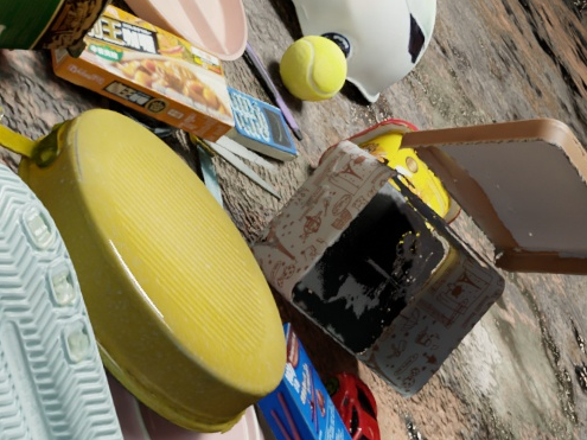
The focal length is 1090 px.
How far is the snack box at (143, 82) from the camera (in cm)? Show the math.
Endpoints: (53, 50), (232, 129)
True span ≈ 14.4 cm
Apparent span = √((232 − 53)² + (129 − 50)²) = 196 px
Depth = focal length × true span ÷ apparent span = 1090 × 14.4 ÷ 196 = 80.1 cm
